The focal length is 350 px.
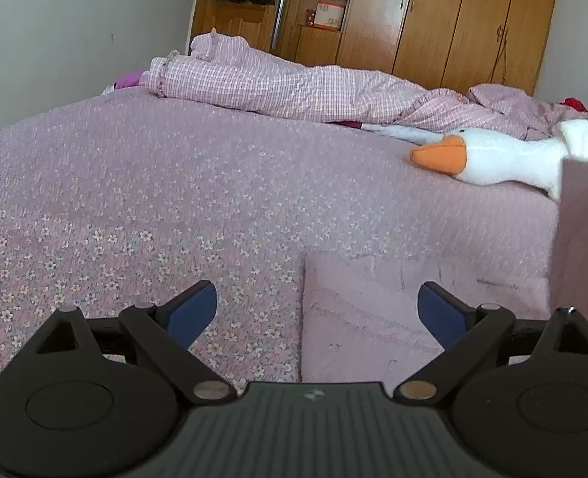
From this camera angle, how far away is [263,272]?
33.2cm

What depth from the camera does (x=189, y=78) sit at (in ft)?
2.50

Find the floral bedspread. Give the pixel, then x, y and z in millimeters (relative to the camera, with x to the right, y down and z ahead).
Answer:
(129, 200), at (-197, -42, 386)

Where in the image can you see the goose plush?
(518, 158)

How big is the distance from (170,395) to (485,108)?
3.643ft

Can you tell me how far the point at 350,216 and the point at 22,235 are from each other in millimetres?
402

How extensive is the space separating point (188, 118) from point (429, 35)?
7.669ft

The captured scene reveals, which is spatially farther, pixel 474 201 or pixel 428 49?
pixel 428 49

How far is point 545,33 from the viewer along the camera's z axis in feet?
6.40

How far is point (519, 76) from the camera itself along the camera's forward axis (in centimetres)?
221.0

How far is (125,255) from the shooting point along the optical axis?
1.006ft

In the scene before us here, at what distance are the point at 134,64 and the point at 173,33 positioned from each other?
0.62 meters

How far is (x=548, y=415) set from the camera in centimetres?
4.5

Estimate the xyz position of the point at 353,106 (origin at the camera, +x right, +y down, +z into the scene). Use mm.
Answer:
(154, -342, 856)

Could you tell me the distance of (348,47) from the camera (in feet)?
7.72

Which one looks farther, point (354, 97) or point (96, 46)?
point (96, 46)

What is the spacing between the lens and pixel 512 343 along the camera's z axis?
0.273 feet

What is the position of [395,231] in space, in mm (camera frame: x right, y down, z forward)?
(133, -9, 449)

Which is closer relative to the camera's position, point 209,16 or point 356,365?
point 356,365

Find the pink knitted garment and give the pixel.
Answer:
(377, 323)
